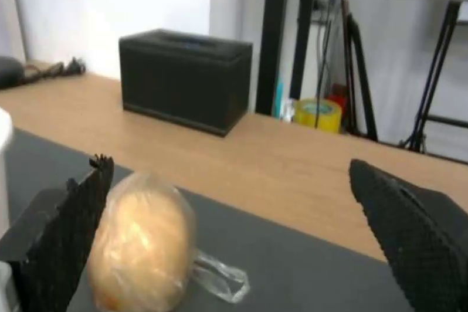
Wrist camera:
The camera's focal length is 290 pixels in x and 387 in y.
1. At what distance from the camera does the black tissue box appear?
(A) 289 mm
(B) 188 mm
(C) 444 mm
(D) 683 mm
C
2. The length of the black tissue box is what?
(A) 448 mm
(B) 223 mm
B
